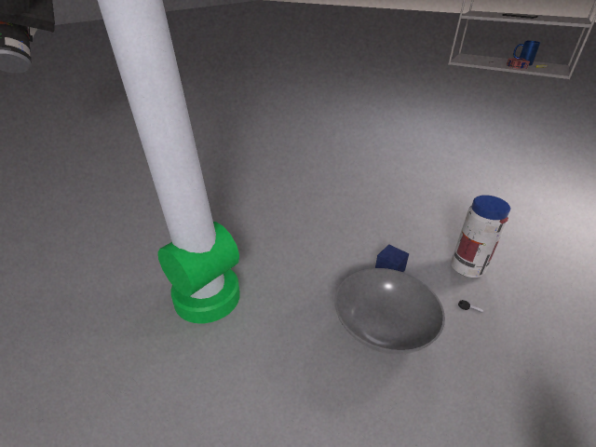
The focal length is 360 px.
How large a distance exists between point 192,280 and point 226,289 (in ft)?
0.280

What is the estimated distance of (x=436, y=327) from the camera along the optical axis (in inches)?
20.57

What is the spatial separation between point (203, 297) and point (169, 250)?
3.95 inches

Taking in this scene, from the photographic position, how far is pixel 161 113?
16.00 inches

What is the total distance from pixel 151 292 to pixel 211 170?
1.446ft

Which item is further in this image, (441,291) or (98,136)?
(98,136)

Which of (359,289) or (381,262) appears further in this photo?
(381,262)

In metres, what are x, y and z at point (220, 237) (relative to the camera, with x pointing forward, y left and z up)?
(0.536, 0.115, -0.021)

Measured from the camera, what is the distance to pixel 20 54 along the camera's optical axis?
655 millimetres

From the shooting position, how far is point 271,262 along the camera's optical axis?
26.75 inches

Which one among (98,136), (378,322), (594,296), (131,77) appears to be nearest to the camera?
(131,77)

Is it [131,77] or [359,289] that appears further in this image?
[359,289]

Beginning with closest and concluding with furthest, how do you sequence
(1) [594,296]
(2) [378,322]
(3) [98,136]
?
(2) [378,322] → (1) [594,296] → (3) [98,136]

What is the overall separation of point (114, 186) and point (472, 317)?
836mm

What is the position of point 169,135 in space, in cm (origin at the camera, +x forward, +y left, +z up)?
(42.1, 14.9, 10.2)

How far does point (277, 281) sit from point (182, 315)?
16.7 centimetres

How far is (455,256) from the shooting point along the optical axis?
650 mm

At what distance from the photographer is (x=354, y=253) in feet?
2.300

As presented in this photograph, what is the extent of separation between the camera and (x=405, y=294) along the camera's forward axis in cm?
59.1

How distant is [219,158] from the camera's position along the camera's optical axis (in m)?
1.030

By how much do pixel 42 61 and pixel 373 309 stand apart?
2285 mm

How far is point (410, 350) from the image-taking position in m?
0.476

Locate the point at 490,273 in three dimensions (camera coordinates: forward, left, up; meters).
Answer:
(0.660, -0.350, -0.091)
